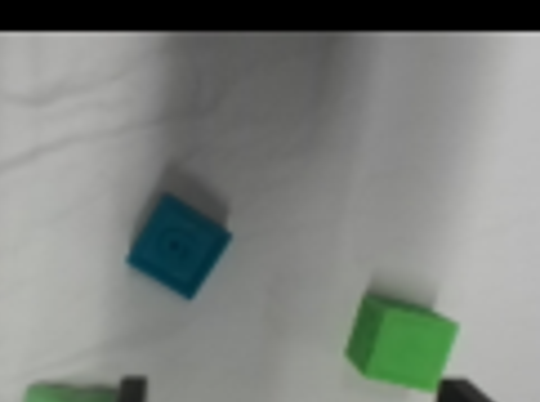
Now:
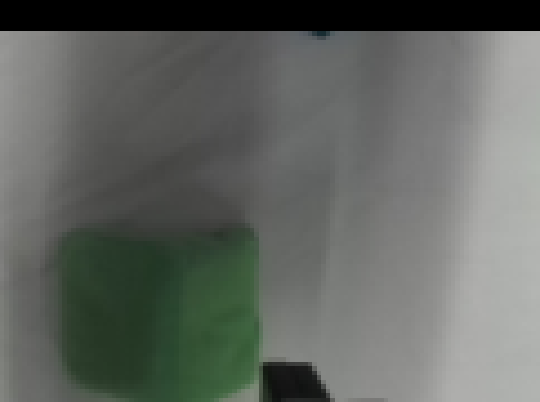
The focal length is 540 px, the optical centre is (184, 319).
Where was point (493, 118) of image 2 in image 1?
[296, 334]
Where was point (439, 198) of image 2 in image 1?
[261, 379]
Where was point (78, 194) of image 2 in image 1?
[37, 363]
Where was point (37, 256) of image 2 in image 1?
[12, 396]
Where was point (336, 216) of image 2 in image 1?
[194, 385]
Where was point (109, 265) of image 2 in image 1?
out of view
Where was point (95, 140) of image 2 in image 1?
[49, 335]
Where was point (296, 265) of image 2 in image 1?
out of view
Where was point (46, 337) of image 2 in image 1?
out of view
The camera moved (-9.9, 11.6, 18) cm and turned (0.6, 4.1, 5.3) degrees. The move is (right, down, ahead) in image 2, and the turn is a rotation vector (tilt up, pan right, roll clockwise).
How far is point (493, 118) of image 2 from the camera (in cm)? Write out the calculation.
Match in image 1: (296, 334)
Lens distortion: small
With the camera's turn undone = (296, 334) rotated by (-0.6, -4.1, -5.3) degrees = (257, 331)
Shift in x = 257 - 493 = -236 px
Pixels from centre = 257 - 184 = 73 px
Depth = (focal length × move right - pixels from centre × move ahead) / shift = (540 × (-9.9) - 73 × 18) / (-236) = (-5346 - 1314) / (-236) = -6660 / (-236) = 28.2 cm
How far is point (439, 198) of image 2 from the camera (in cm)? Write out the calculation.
Match in image 1: (261, 379)
Lens distortion: small
With the camera's turn undone = (261, 379) rotated by (-0.6, -4.1, -5.3) degrees = (227, 379)
Shift in x = 227 - 439 = -212 px
Pixels from centre = 227 - 184 = 43 px
Depth = (focal length × move right - pixels from centre × move ahead) / shift = (540 × (-9.9) - 43 × 18) / (-212) = (-5346 - 774) / (-212) = -6120 / (-212) = 28.9 cm
